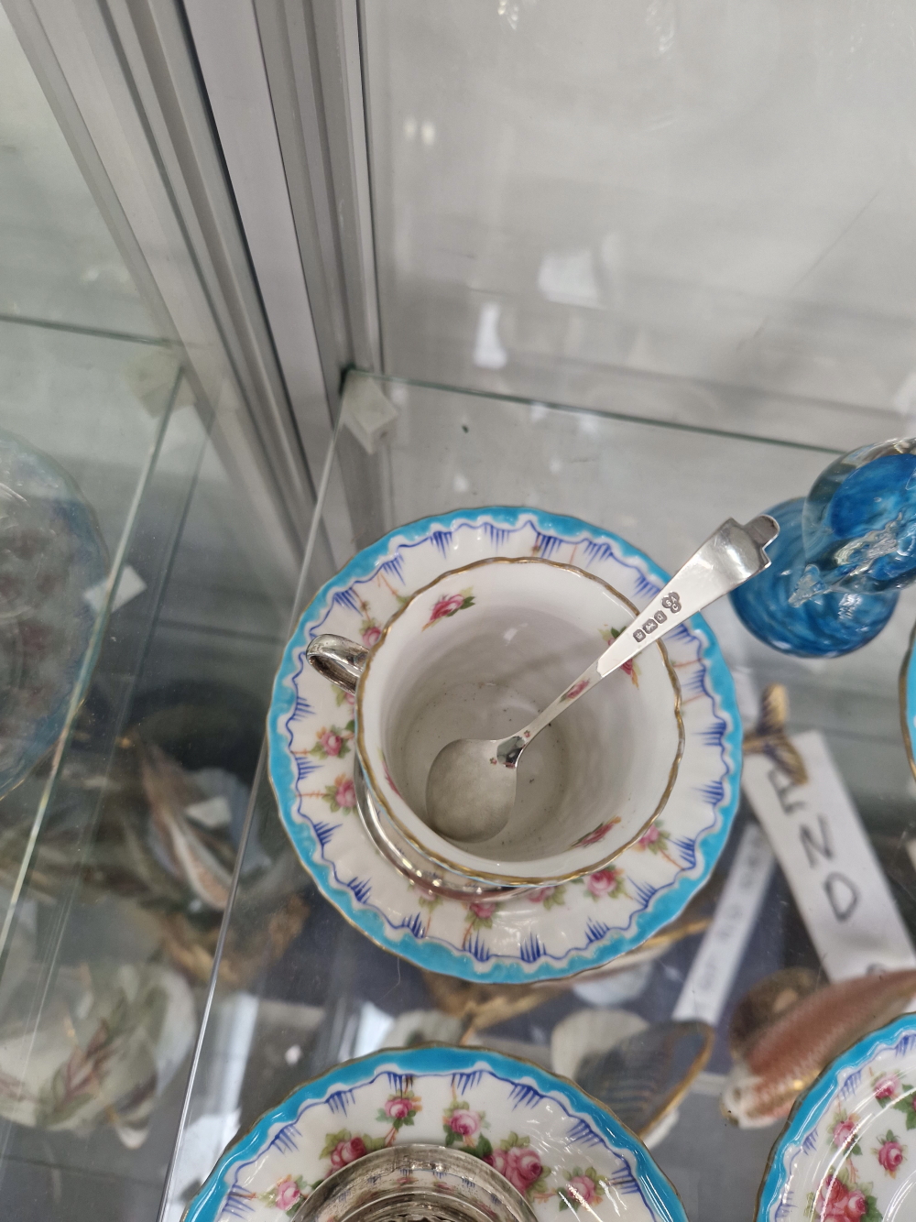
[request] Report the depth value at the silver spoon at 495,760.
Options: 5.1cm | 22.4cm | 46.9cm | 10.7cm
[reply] 22.4cm
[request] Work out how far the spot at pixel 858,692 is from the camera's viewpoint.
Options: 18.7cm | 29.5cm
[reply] 29.5cm
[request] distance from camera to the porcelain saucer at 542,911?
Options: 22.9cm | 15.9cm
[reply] 22.9cm
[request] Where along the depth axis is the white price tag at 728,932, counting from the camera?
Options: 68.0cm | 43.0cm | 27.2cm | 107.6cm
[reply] 27.2cm
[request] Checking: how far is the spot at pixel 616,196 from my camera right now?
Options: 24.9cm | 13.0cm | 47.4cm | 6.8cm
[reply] 24.9cm
